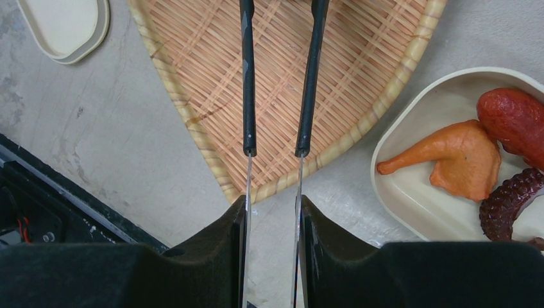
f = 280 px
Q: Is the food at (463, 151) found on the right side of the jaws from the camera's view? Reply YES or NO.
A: YES
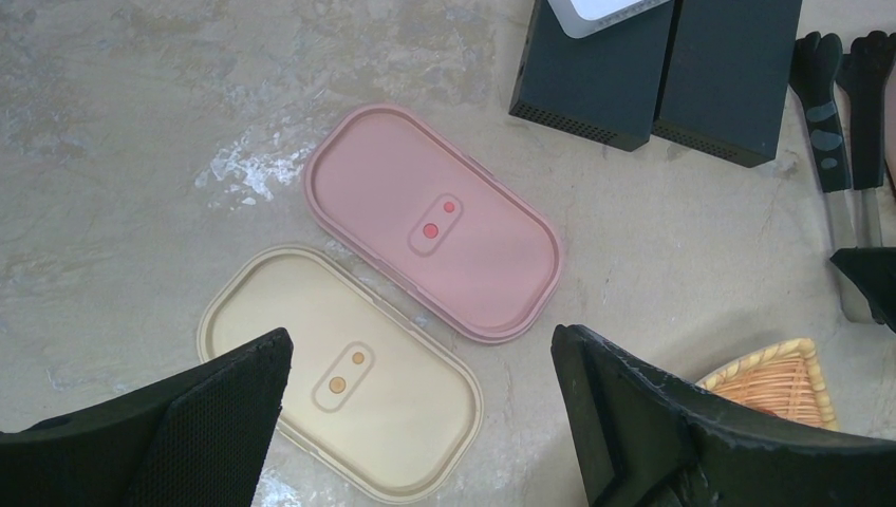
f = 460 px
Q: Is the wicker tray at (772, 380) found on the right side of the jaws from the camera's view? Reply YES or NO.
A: YES
